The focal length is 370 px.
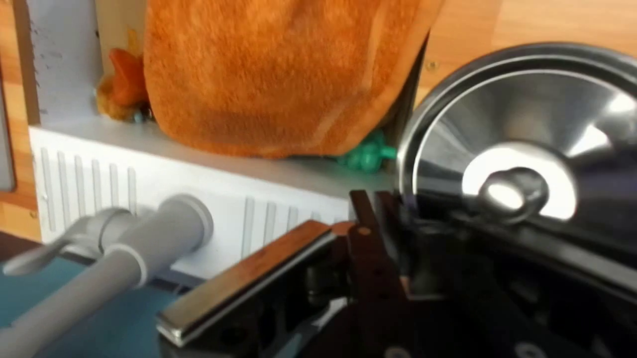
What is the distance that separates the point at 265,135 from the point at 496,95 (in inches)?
6.33

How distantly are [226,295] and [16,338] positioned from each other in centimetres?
15.6

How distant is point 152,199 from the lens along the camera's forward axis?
12.51 inches

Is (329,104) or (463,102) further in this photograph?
(329,104)

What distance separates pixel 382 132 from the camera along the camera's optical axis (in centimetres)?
30.9

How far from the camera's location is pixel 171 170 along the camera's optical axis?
30.5cm

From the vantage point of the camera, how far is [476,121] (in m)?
0.196

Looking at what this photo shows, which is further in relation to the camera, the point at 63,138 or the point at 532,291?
the point at 63,138

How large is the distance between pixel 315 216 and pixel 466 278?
0.624 feet

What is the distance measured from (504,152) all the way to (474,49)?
7.5 centimetres

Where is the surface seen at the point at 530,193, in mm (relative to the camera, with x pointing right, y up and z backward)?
(111, -7, -192)

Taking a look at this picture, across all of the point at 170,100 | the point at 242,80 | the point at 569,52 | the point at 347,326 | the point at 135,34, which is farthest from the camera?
the point at 135,34

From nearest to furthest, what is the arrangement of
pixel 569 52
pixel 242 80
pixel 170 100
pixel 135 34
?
1. pixel 569 52
2. pixel 242 80
3. pixel 170 100
4. pixel 135 34

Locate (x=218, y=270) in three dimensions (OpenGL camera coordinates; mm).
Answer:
(-88, -79, -320)

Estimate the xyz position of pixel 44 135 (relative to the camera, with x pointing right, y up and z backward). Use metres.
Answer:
(-0.249, 0.040, -0.332)

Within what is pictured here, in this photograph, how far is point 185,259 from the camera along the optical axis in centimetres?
32.4

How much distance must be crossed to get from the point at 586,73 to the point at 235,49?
0.183 metres

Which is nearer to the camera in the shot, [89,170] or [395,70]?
[395,70]

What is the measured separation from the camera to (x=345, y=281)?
118mm

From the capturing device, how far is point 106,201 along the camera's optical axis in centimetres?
33.3

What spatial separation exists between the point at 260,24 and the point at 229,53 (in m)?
0.026

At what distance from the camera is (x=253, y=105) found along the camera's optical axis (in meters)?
0.245

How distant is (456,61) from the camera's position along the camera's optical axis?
23.2cm
